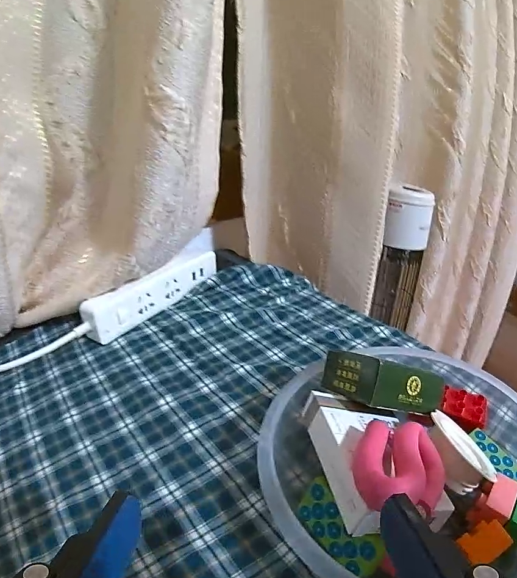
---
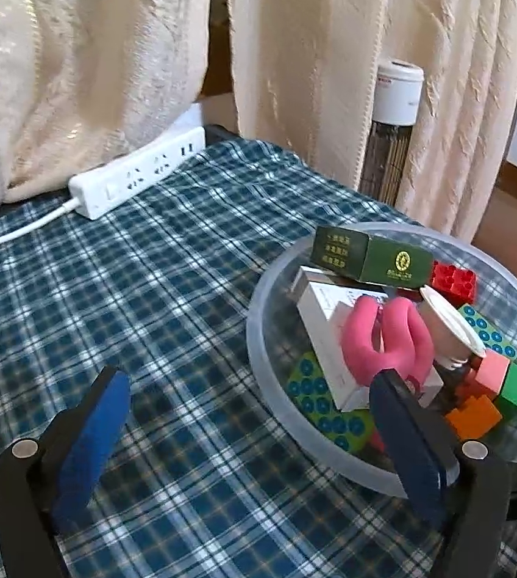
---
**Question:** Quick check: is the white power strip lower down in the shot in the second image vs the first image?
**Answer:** No

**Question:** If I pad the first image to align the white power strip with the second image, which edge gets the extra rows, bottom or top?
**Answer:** Bottom

